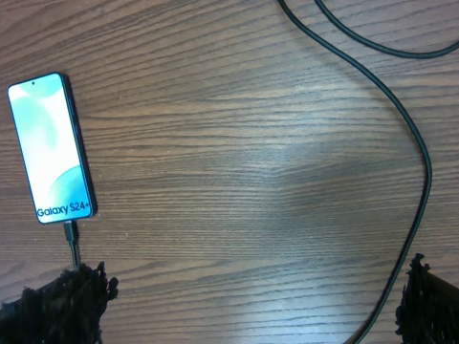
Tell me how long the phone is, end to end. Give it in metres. 0.157
